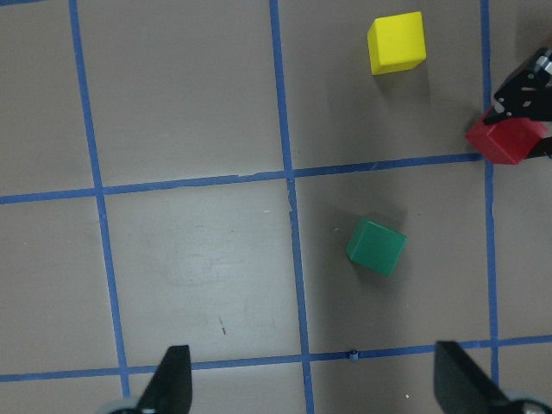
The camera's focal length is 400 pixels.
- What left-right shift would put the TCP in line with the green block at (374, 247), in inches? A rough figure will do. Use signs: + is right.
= +4
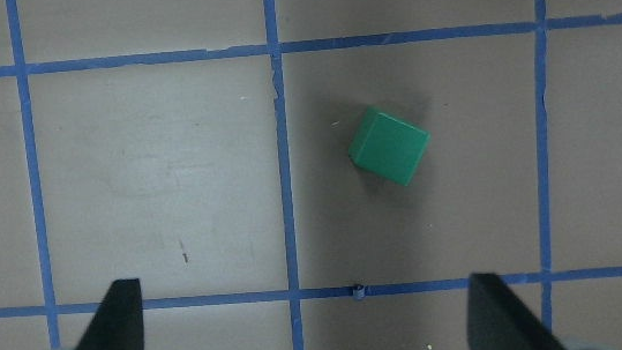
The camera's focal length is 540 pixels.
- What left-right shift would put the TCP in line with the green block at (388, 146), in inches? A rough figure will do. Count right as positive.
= +4
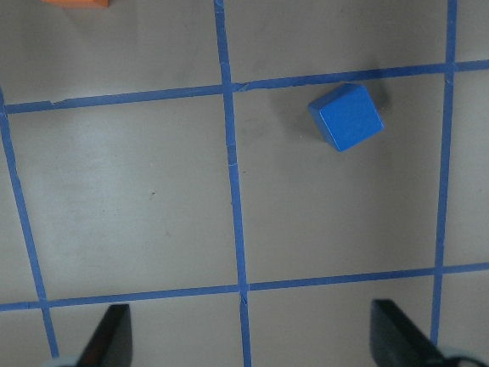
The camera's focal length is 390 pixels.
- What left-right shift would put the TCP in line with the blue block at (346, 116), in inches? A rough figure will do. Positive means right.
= +4
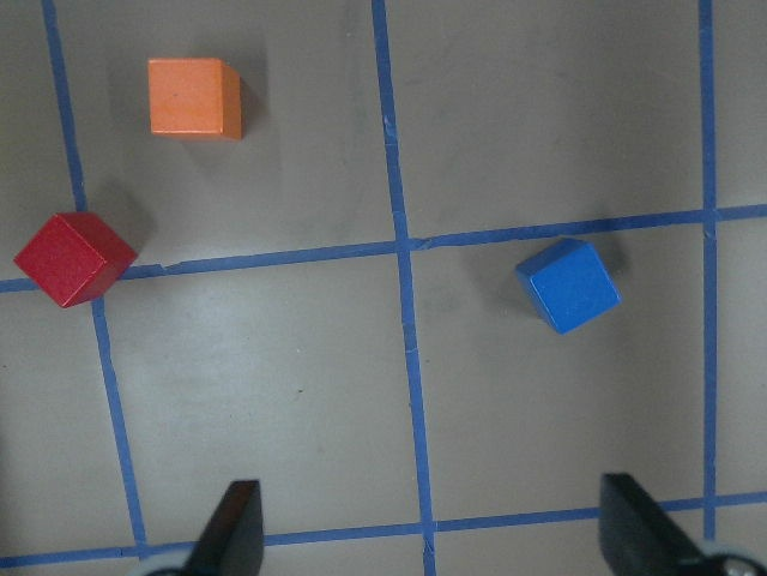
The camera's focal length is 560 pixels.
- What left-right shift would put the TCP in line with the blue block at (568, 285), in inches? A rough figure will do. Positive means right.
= +4
